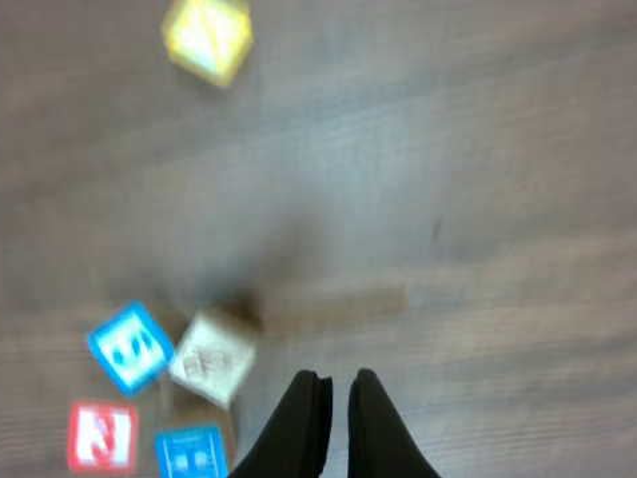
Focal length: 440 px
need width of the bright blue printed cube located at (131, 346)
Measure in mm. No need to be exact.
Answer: 31
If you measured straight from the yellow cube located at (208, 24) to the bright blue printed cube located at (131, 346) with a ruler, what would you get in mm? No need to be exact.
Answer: 147
